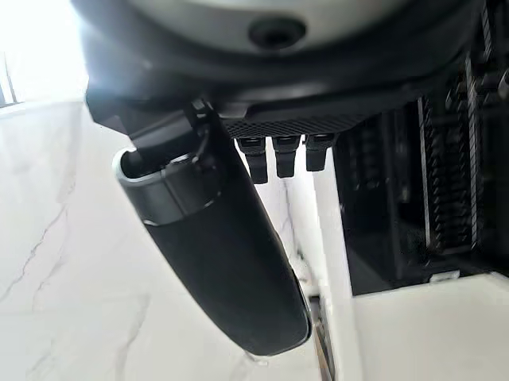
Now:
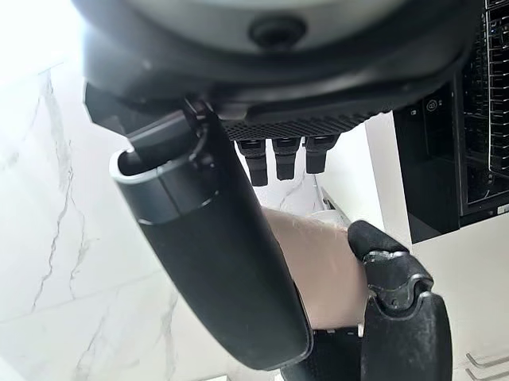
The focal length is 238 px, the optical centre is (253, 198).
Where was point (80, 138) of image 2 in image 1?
[89, 160]
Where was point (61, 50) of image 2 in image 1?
hidden
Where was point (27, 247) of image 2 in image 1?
[8, 249]
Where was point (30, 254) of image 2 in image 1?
[8, 257]
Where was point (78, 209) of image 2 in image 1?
[67, 221]
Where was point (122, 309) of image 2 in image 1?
[79, 329]
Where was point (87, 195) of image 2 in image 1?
[79, 210]
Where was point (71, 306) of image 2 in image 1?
[30, 317]
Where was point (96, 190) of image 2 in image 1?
[89, 207]
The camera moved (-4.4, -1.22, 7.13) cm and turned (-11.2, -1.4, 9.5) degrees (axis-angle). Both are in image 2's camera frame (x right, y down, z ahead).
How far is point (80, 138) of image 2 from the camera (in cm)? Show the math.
In image 1: (89, 160)
Lens distortion: small
Without the rotation = (89, 160) rotated by (11.2, 1.4, -9.5) degrees = (83, 140)
Parallax in x = 83 - 80 = 3 px, too small to triangulate
Estimated depth ≈ 65.7 cm
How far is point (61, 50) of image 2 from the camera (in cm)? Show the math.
In image 1: hidden, so can't triangulate
Estimated depth ≈ 60.8 cm
